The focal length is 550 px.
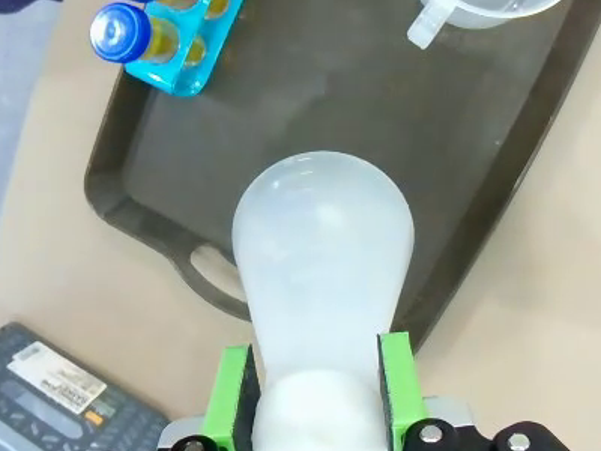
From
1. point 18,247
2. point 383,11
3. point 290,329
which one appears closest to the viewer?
point 290,329

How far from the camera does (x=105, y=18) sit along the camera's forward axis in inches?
10.82

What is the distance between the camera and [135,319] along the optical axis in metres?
0.46

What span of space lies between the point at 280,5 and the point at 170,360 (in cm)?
31.2

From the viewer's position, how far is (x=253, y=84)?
384 millimetres

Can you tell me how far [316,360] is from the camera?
142 millimetres

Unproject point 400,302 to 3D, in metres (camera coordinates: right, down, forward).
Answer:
(0.077, 0.059, 0.410)

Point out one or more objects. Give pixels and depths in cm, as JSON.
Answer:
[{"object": "dark tray", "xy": [325, 95], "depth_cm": 37.8}, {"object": "handle", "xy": [431, 18], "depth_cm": 26.2}, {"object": "whitish conical flask", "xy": [322, 292], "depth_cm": 16.9}]

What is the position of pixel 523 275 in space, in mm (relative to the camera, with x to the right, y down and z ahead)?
(170, 38, 391)

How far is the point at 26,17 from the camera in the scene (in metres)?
1.38

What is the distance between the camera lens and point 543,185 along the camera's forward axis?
14.58 inches

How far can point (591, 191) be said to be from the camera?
36.4 cm

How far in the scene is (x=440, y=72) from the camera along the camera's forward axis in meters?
0.36

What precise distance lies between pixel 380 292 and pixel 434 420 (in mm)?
73

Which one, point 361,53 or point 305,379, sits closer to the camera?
point 305,379

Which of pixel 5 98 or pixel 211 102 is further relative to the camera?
pixel 5 98

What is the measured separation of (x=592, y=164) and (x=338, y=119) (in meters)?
0.19

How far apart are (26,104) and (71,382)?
1.26 metres
